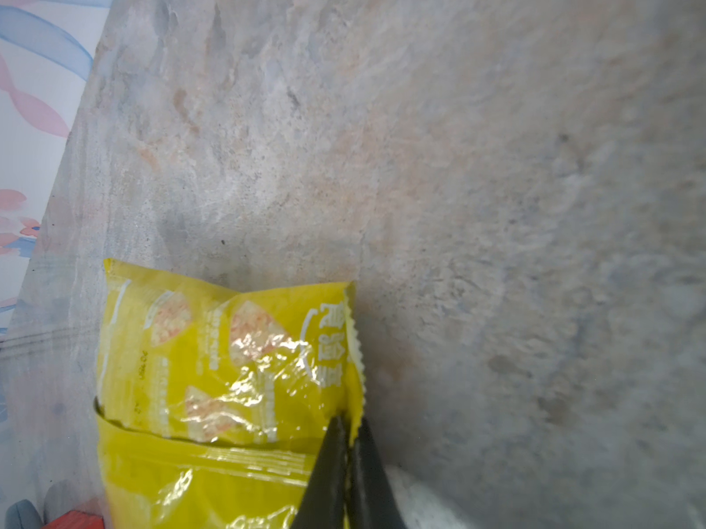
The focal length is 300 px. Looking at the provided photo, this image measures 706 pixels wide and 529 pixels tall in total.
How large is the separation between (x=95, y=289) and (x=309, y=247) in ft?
0.752

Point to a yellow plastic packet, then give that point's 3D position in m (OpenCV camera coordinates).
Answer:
[223,348], at (-0.042, 0.026, 0.096)

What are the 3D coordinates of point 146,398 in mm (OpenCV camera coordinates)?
(-78, 47, 110)

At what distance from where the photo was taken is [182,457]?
0.338 ft

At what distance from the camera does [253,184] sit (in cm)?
12.1

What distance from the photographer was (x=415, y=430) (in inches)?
3.43

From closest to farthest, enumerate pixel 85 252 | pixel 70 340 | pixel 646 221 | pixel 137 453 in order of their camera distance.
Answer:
pixel 646 221, pixel 137 453, pixel 85 252, pixel 70 340

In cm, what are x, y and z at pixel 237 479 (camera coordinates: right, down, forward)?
(-3.7, 6.5, 9.5)

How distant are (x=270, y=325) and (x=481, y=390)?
0.201 feet

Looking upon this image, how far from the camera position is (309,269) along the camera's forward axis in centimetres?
10.7

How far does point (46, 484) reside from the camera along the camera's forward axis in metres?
0.382

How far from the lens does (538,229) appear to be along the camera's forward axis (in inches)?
2.69

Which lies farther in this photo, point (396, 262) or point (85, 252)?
point (85, 252)

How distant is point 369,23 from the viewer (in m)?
0.088

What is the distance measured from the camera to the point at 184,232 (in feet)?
0.501

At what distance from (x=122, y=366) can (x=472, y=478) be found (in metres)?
0.131

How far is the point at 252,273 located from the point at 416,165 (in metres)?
0.079

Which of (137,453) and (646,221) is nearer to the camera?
(646,221)
